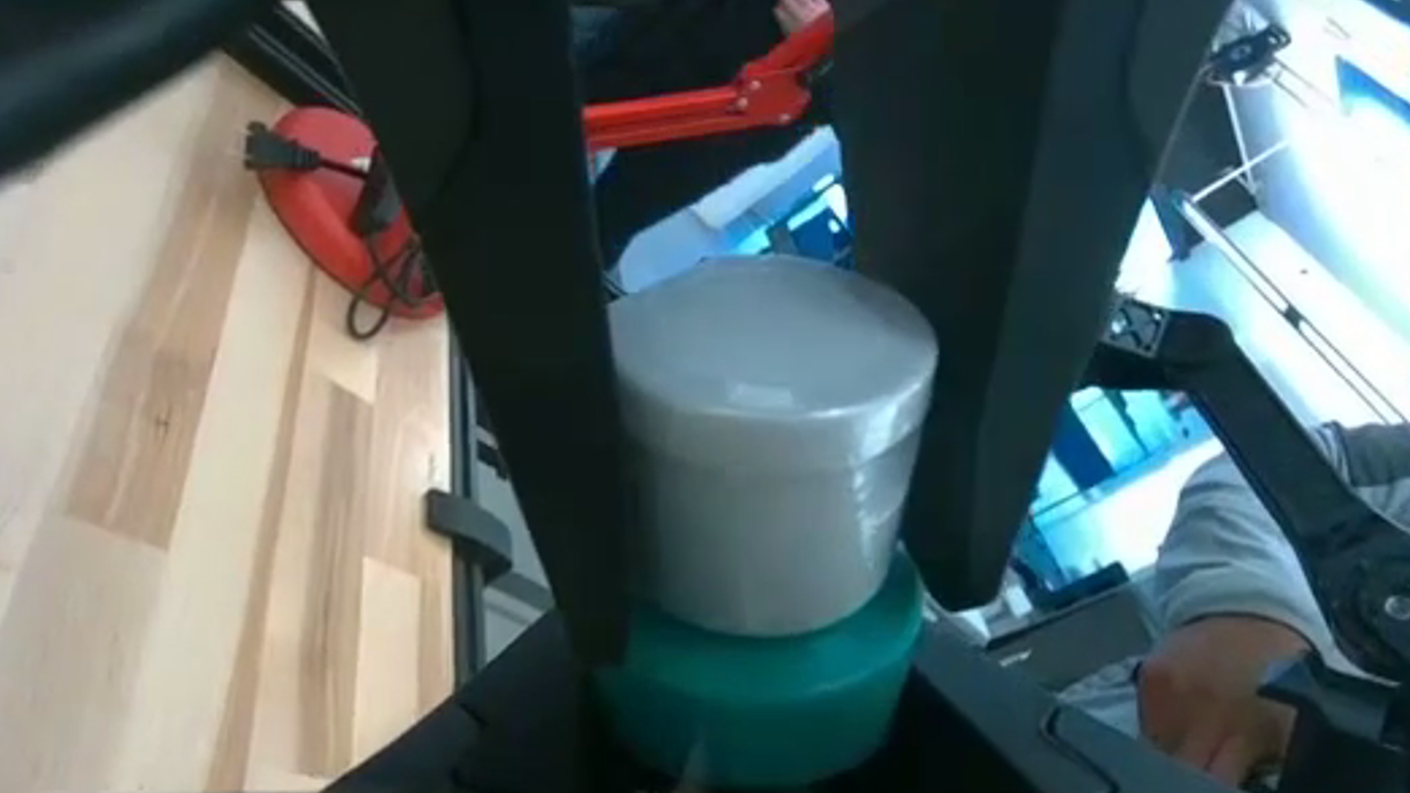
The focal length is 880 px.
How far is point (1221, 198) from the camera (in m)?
4.20
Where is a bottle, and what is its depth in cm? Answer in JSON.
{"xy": [772, 350], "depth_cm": 7.3}
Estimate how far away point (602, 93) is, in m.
0.60
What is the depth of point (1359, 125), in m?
3.75
